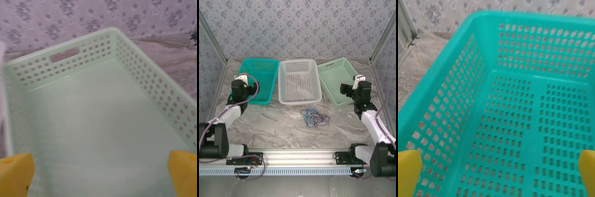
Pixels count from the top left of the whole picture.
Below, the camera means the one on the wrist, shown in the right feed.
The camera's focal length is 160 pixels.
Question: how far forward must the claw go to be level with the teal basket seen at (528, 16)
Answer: About 214 millimeters.

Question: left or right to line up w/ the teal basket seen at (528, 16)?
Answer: Right.

